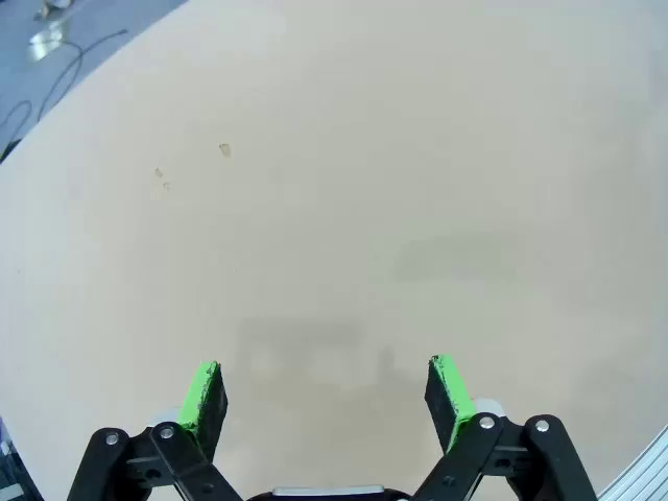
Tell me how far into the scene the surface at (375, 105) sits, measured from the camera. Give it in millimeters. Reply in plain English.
The camera is 264 millimeters from the surface at (375, 105).

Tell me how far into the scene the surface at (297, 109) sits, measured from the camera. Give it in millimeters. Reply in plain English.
The camera is 271 millimeters from the surface at (297, 109).

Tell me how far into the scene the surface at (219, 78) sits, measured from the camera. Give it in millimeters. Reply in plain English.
The camera is 283 millimeters from the surface at (219, 78).

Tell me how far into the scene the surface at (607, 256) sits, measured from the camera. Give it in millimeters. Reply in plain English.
The camera is 230 millimeters from the surface at (607, 256).

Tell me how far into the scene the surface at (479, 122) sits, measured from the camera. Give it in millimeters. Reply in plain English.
The camera is 253 millimeters from the surface at (479, 122).

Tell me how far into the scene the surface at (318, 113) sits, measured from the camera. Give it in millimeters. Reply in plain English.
The camera is 268 millimeters from the surface at (318, 113).

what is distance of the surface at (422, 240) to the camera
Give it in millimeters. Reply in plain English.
Depth: 247 millimeters.

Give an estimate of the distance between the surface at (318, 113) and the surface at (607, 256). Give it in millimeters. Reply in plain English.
Close to 243 millimeters.

